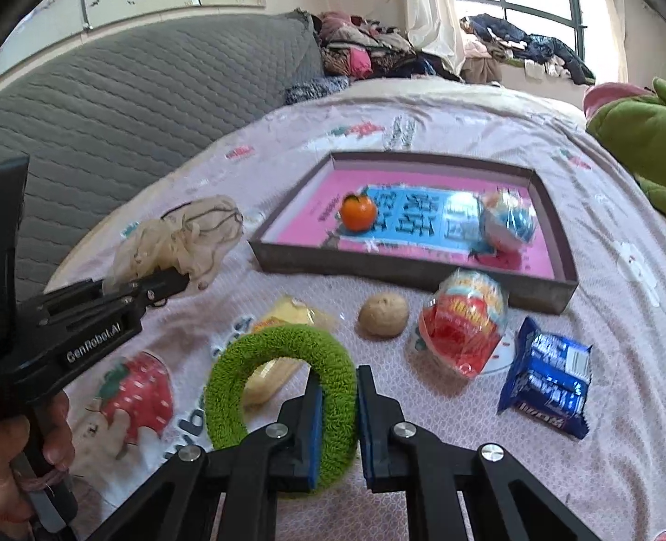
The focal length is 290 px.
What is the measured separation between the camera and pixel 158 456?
0.465 feet

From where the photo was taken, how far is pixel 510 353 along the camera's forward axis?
0.527 feet

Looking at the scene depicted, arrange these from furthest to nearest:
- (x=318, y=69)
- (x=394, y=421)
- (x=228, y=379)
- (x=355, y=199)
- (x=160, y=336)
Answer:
1. (x=318, y=69)
2. (x=355, y=199)
3. (x=160, y=336)
4. (x=228, y=379)
5. (x=394, y=421)

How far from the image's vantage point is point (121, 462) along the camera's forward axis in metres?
0.137

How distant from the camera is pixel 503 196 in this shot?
8.70 inches

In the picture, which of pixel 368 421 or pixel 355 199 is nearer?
pixel 368 421

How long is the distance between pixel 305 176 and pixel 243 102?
0.847 metres

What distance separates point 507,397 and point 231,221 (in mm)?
211

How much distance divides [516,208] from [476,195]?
11.7cm

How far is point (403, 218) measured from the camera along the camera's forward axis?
299 millimetres

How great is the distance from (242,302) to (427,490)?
0.751ft

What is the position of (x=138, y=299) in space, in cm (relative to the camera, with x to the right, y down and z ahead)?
(-10.9, 1.3, 13.3)

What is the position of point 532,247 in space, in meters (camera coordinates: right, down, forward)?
(0.196, -0.029, 0.232)

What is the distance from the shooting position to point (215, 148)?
694 millimetres

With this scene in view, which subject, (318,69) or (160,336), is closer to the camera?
(160,336)

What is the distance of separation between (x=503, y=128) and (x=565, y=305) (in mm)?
496

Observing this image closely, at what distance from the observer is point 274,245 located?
0.849ft

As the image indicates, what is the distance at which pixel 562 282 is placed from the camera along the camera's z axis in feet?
0.536

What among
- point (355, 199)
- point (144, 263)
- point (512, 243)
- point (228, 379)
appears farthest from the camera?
point (355, 199)

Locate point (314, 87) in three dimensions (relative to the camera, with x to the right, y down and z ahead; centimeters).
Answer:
(-8.9, -83.9, 110.8)

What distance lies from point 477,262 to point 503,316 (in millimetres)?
94

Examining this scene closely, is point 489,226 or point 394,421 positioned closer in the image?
point 394,421

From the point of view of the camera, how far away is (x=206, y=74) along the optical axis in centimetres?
75.9
